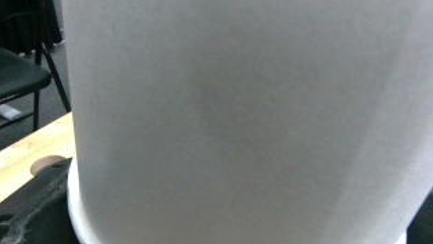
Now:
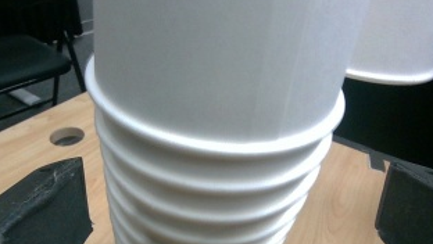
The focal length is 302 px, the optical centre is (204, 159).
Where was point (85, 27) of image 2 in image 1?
[63, 35]
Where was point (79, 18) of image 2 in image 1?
[58, 25]
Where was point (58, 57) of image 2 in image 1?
[37, 71]
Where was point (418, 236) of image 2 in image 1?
on the gripper
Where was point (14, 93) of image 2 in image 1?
out of view
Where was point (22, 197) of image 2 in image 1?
on the gripper
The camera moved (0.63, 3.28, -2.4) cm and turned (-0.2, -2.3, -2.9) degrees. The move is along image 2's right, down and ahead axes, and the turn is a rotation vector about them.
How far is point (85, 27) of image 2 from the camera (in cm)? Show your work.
Same point in image 1: (63, 35)
Lens distortion: small
Corrected for the turn = (63, 35) rotated by (0.2, 2.3, 2.9) degrees = (84, 29)
Disparity in y = 29 − 27 = 2 px, too small to triangulate
Depth ≈ 236.1 cm
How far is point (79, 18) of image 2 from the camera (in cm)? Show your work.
Same point in image 1: (58, 25)
Lens distortion: small
Corrected for the turn = (58, 25) rotated by (0.2, 2.3, 2.9) degrees = (79, 19)
Disparity in y = 19 − 18 = 1 px, too small to triangulate
Depth ≈ 221.9 cm
